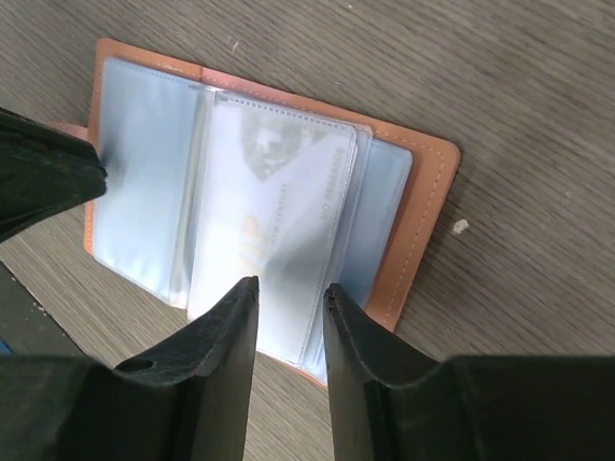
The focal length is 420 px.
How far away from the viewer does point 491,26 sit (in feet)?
0.39

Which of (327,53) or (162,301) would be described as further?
(162,301)

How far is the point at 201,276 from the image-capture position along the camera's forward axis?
171 mm

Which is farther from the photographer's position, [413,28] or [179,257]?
[179,257]

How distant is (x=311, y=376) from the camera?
6.54 inches

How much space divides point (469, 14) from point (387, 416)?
11.3 centimetres

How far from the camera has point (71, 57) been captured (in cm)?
19.2

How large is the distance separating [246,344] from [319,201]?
2.12 inches

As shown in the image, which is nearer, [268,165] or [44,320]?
[268,165]

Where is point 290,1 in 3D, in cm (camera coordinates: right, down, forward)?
(-0.6, -7.6, 14.1)

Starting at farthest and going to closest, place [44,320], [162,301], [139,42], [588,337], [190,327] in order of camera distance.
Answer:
[44,320], [162,301], [139,42], [588,337], [190,327]

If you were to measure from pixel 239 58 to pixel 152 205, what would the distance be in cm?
7.0

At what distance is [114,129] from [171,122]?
0.03 meters

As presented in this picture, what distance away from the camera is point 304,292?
15.3cm

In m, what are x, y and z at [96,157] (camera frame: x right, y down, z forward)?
(-0.092, -0.032, 0.181)

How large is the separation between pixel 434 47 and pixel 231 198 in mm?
84

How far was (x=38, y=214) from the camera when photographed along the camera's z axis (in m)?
0.16

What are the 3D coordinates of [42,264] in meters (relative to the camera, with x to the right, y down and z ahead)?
(-0.155, 0.020, 0.240)

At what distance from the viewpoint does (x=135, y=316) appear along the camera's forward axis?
0.21 metres

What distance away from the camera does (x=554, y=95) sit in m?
0.12

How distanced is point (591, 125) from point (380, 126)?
5.6cm

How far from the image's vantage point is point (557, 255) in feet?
0.40

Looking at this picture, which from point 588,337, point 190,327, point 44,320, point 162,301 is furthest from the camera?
point 44,320
